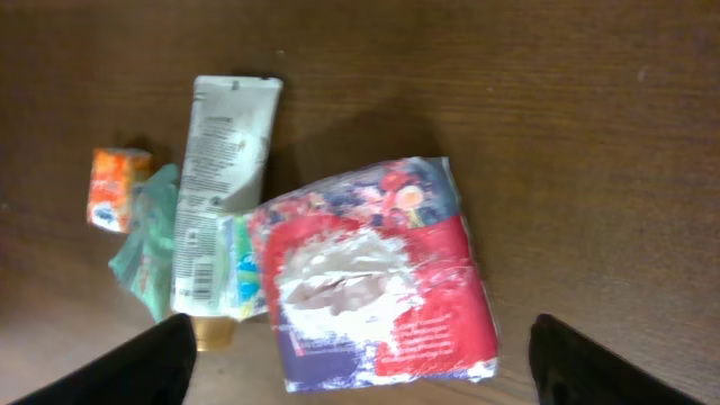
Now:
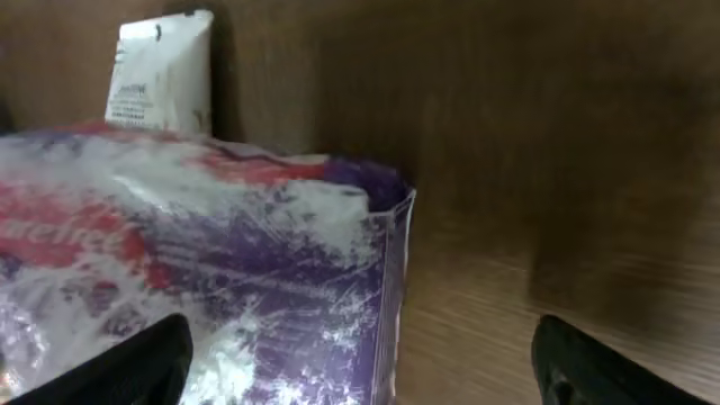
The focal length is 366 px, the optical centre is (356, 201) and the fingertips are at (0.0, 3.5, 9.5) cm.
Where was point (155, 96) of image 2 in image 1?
[239, 126]
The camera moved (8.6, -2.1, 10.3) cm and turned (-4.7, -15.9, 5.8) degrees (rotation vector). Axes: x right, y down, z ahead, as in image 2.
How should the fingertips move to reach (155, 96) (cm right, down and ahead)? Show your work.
In image 1: (239, 126)
Lens distortion: small
With the camera's turn undone = (239, 126) rotated by (4.7, 15.9, -5.8) degrees = (335, 106)
Parallax in x = 335 - 155 = 180 px
Pixels from centre = 335 - 356 = -21 px
Depth = (focal length * move right - pixels from centre * move ahead) / parallax = (366 * 8.6 - (-21) * 10.3) / 180 = (3147.6 - (-216.3)) / 180 = 3363.9 / 180 = 18.7 cm
Right of the camera = (x - centre x) * depth / focal length = (155 - 356) * 18.7 / 366 = -10.3 cm
Down from the camera = (y - centre y) * depth / focal length = (96 - 201) * 18.7 / 366 = -5.4 cm
From the fingertips = (right, down, depth) - fingertips = (-10.3, -5.4, 18.7) - (0.0, 3.5, 9.5) = (-10.3, -8.9, 9.2) cm
Is that point where the fingertips would close? no
